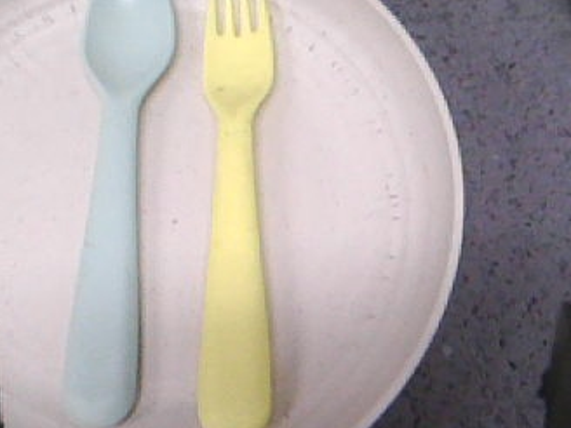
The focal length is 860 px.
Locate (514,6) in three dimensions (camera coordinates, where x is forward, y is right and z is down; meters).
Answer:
(0.318, 0.084, -0.077)

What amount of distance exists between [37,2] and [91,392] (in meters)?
0.14

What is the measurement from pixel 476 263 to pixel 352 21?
0.09 meters

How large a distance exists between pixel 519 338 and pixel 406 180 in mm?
62

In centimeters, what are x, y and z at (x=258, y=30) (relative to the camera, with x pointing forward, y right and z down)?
(30.5, -1.0, -6.6)

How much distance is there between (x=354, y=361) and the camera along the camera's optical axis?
0.876 feet

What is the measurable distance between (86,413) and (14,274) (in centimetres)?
5.6

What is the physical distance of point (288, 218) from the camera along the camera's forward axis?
29.3cm

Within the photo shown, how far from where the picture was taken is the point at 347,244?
0.29 metres

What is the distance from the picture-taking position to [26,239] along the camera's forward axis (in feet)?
0.95

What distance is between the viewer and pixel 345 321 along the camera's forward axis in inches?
10.94

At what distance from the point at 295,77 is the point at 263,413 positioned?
0.12m

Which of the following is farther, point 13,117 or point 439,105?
point 13,117

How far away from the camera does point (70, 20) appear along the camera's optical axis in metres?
0.31

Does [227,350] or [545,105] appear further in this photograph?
[545,105]

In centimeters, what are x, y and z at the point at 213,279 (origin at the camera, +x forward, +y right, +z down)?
(27.2, -2.3, 2.1)

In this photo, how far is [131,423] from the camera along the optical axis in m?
0.27

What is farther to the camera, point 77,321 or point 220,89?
point 220,89

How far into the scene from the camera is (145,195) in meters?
0.29

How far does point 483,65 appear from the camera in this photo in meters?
0.31

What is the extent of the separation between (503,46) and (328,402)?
14.5 centimetres
